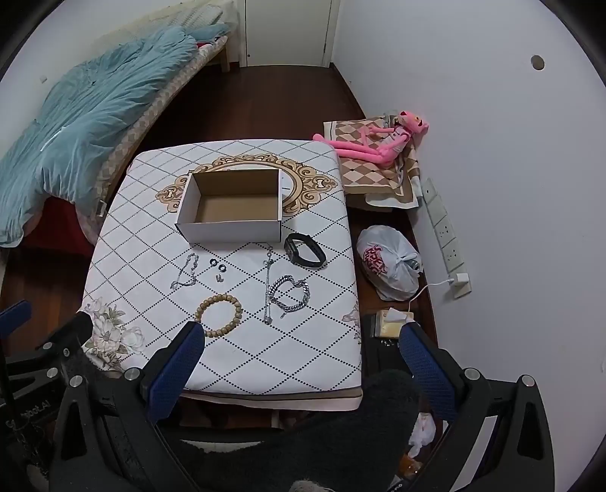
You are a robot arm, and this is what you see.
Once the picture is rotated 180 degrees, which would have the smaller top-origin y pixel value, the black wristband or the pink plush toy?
the black wristband
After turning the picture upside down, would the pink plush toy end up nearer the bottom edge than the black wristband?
yes
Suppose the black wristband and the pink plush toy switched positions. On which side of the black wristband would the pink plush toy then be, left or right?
left
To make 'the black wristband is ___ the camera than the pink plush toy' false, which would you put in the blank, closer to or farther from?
farther from
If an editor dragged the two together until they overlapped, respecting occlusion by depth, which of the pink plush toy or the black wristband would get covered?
the pink plush toy
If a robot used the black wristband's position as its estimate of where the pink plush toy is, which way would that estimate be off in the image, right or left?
left
